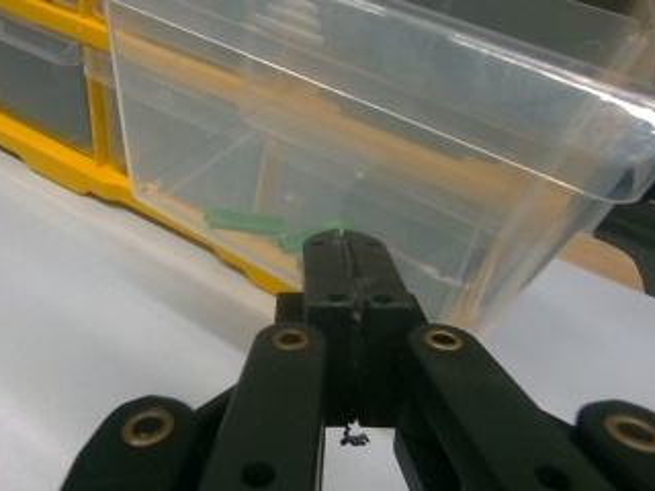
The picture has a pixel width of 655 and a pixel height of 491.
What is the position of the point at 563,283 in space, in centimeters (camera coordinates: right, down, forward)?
(18.0, 2.9, 35.3)

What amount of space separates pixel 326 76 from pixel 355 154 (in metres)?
0.02

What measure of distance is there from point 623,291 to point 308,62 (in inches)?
14.80

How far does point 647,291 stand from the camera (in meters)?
1.49

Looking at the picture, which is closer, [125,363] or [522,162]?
[522,162]

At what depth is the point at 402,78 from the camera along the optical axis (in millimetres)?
76

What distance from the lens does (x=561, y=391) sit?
0.27m

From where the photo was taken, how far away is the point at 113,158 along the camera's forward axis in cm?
28.8

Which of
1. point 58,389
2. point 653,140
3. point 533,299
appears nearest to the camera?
point 653,140

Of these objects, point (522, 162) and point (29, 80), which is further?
point (29, 80)

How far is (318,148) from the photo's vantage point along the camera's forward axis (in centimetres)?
9.4

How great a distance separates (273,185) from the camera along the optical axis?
0.11m

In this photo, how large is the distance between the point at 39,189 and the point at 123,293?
0.383 feet

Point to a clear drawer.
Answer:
(396, 134)

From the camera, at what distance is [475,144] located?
77mm

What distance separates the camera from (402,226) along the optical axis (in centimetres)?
9.6

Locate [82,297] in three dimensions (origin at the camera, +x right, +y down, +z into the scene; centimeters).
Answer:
(-13.8, 2.9, 24.1)

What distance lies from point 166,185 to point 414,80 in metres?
0.09
